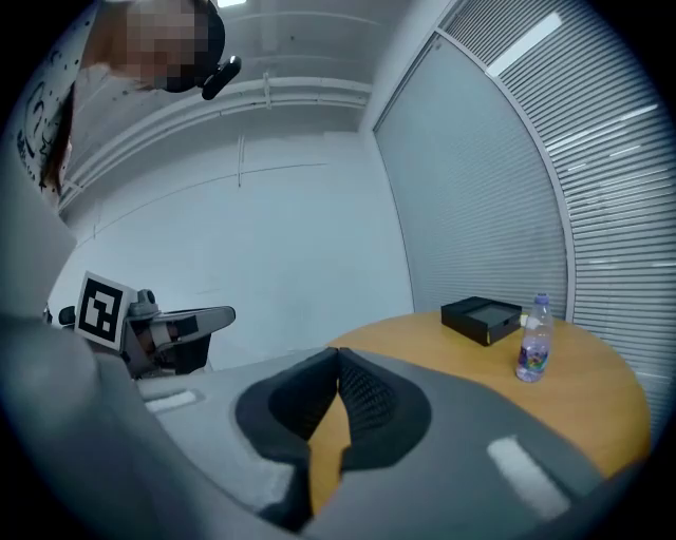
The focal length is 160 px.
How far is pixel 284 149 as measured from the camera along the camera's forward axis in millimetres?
1413

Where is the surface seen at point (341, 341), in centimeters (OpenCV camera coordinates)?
(0.6, 32.6, 67.5)

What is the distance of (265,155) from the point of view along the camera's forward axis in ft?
4.481

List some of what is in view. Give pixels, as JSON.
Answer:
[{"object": "water bottle", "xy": [533, 338]}, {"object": "black box", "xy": [482, 317]}]

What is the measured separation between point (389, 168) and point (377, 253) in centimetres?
81.4

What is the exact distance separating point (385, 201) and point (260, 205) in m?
1.190

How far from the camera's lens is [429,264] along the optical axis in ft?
3.529

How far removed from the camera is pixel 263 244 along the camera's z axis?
1331 mm

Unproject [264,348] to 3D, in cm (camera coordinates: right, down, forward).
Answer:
(-69.0, 73.1, 128.1)

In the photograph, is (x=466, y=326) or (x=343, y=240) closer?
(x=466, y=326)

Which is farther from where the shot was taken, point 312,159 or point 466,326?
point 312,159

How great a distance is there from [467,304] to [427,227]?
65.4 centimetres

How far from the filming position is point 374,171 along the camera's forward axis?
148.0 cm

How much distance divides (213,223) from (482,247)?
2036 millimetres

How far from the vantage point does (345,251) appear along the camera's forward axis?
1.469m

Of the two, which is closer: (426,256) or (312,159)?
(426,256)

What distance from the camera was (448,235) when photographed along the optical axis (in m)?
0.873

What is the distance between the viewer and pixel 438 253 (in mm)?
975
